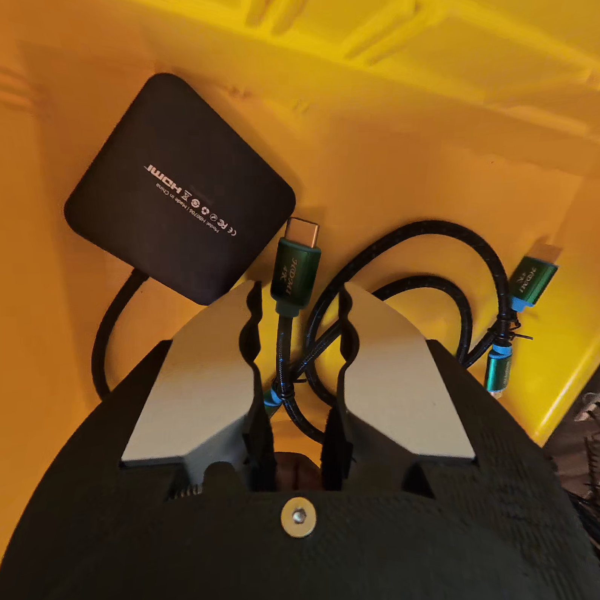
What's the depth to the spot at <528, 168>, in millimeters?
~163 mm
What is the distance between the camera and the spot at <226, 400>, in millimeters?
~73 mm
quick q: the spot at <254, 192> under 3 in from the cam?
no
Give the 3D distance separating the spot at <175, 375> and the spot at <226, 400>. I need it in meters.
~0.017 m
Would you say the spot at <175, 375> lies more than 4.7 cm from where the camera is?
yes
